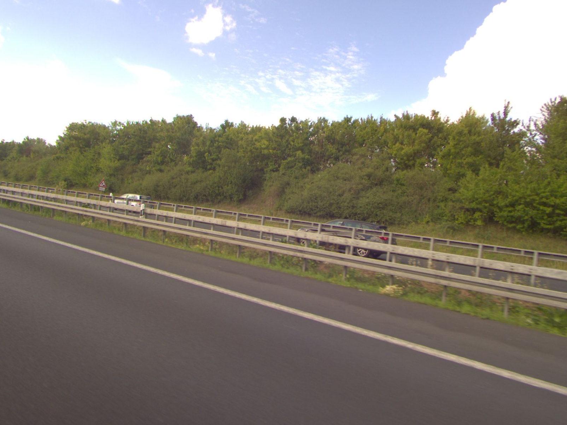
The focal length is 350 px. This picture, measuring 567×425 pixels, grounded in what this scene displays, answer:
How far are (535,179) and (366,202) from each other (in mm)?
12677

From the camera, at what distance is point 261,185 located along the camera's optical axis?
140 feet

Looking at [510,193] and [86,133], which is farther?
[86,133]

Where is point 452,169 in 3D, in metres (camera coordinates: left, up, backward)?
(-15.86, 3.88, -32.33)

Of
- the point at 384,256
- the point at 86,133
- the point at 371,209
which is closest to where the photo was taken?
the point at 384,256

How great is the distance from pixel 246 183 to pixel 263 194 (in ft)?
7.29

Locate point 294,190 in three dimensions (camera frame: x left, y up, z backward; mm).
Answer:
(-1197, 2191, -36708)

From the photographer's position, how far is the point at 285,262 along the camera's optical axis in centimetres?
1121

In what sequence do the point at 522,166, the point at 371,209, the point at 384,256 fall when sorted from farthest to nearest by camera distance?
the point at 371,209, the point at 522,166, the point at 384,256

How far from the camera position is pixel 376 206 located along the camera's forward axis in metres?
30.7

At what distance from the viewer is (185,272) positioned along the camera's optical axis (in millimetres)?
8067

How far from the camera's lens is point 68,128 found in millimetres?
72868

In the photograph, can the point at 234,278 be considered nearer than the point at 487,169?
Yes

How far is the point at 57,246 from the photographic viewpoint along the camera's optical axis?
30.7ft

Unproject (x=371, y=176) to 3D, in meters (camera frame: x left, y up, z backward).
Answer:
(-8.42, 3.35, -33.32)

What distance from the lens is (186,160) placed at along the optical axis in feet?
154

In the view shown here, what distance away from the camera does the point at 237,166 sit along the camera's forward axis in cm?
4064

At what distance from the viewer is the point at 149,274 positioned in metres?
7.35

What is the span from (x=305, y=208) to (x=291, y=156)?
36.8 ft

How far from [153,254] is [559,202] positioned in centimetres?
2525

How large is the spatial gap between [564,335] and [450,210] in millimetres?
23244

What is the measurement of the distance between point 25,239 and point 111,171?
159ft

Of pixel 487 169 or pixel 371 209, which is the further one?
pixel 371 209
